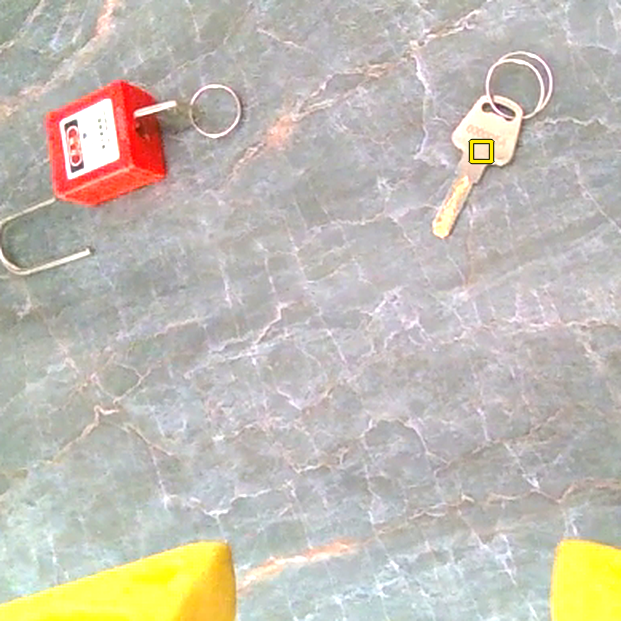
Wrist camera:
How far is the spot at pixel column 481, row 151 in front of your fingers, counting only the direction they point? 15.9 centimeters
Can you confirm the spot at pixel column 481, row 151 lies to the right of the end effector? yes
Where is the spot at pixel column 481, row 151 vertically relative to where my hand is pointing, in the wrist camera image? 3.5 centimeters up
